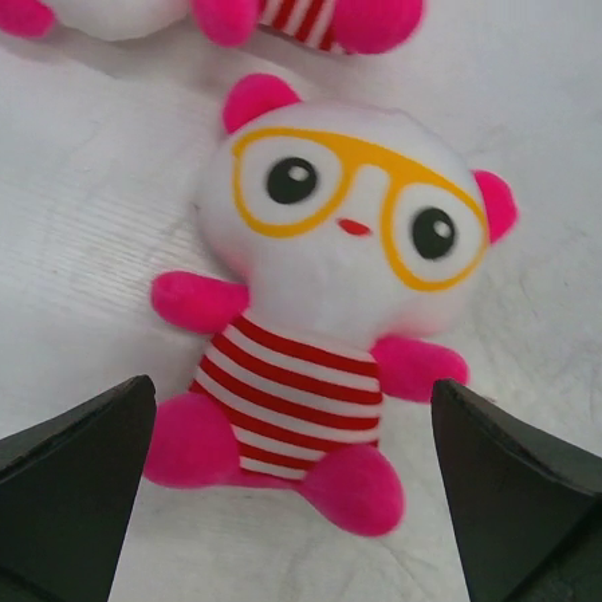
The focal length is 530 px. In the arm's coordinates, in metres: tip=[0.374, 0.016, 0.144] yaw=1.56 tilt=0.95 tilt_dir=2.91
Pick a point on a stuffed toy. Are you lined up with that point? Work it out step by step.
Stuffed toy: at (355, 228)
Going straight down, the gripper lands at: (253, 374)
Gap right in the image: about 0.033 m
Gap up in the image: about 0.056 m
Image right, in the arm's axes = (cos(yaw), sin(yaw)) = (cos(1.56), sin(1.56)) = (0.011, 1.000)
Image up, in the arm's axes = (-sin(yaw), cos(yaw)) = (-1.000, 0.011)
Move = gap right * image right + gap up * image up = 0.033 * (0.011, 1.000) + 0.056 * (-1.000, 0.011) = (-0.056, 0.034) m
Goal = tip + move = (0.374, 0.016) + (-0.056, 0.034) = (0.318, 0.050) m
Distance to move = sqrt((-0.056)^2 + 0.034^2) = 0.066 m
Lined up (within 0.02 m)? 0.066 >= 0.02, so no
